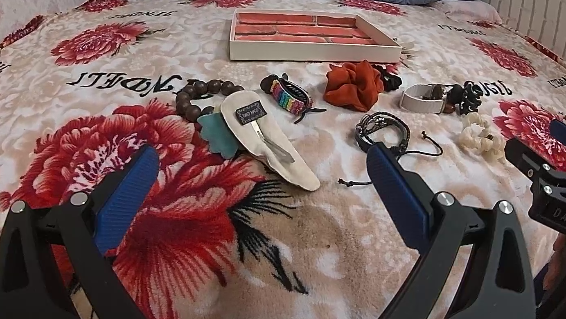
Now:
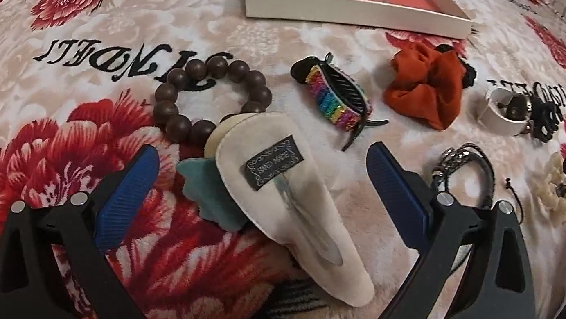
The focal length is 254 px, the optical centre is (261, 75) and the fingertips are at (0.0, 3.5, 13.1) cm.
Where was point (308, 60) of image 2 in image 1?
[270, 77]
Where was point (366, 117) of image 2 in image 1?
[309, 106]
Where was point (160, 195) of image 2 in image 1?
[183, 145]
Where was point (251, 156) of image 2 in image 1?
[238, 108]
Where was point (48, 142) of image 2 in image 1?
[97, 126]
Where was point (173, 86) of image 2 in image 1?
[187, 94]
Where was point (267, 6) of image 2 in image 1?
[245, 50]
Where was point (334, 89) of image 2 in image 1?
[287, 91]
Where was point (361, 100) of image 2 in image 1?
[305, 96]
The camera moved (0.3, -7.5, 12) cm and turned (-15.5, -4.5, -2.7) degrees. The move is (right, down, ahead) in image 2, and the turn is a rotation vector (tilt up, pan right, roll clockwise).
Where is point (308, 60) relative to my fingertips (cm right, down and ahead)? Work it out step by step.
In image 1: (270, 77)
Lens distortion: small
Without the rotation = (270, 77) rotated by (15.5, 4.5, 2.7) degrees = (292, 7)
Disparity in y = 7 - 60 = -53 px
Pixels from centre = 7 - 75 = -68 px
Depth = (focal length × move down - pixels from centre × move ahead) / disparity = (254 × (-7.5) - (-68) × 12) / (-53) = (-1905 - (-816)) / (-53) = -1089 / (-53) = 20.5 cm
Right of the camera = (x - centre x) × depth / focal length = (308 - 261) × 20.5 / 254 = 3.8 cm
Down from the camera = (y - centre y) × depth / focal length = (60 - 75) × 20.5 / 254 = -1.2 cm
Offset = (right, down, depth) - fingertips = (3.8, -1.2, 20.5) - (0.0, 3.5, 13.1) = (3.8, -4.7, 7.4) cm
Would the fingertips close on that exact spot? no
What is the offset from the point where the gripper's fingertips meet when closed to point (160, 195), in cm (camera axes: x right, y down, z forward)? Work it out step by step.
In image 1: (183, 145)
Lens distortion: too large to triangulate
Depth ≈ 13.6 cm
Right of the camera ≈ -6.3 cm
Down from the camera ≈ 7.5 cm
Offset = (right, down, depth) - fingertips = (-6.3, 7.5, 13.6) - (0.0, 3.5, 13.1) = (-6.3, 4.0, 0.5) cm
Would the fingertips close on that exact spot? no
